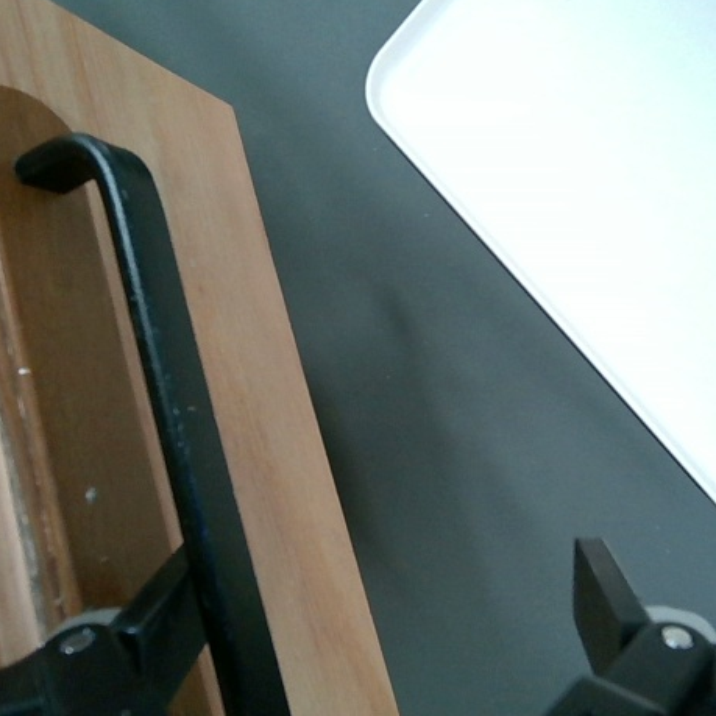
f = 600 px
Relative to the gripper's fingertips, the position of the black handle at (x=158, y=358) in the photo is higher.
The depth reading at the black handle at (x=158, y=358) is 13.1 centimeters.
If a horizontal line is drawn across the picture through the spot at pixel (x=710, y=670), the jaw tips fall above it.
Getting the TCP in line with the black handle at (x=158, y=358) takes 4.9 centimeters left and 5.3 centimeters up.
